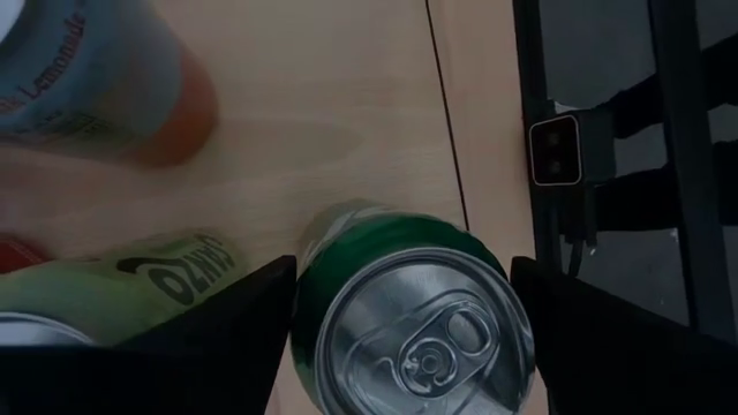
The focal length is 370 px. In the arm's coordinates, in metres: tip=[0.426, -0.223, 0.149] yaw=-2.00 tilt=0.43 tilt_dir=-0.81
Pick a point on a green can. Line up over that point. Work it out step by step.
Green can: pixel (415, 336)
Where the gripper would land: (405, 276)
Gap right in the picture ≈ -0.002 m
Gap up in the picture ≈ -0.012 m
Picture right, in the arm's axes = (cos(yaw), sin(yaw)) = (cos(-2.00), sin(-2.00)) = (-0.416, -0.909)
Picture up, in the arm's axes = (-sin(yaw), cos(yaw)) = (0.909, -0.416)
Move = gap right · picture right + gap up · picture up = -0.002 · (-0.416, -0.909) + (-0.012) · (0.909, -0.416) = (-0.010, 0.007) m
New position = tip + move = (0.426, -0.223) + (-0.010, 0.007) = (0.416, -0.216) m
Length of the move = √((-0.010)² + 0.007²) = 0.012 m
Lined up already (within 0.02 m)? 0.012 < 0.02, so yes
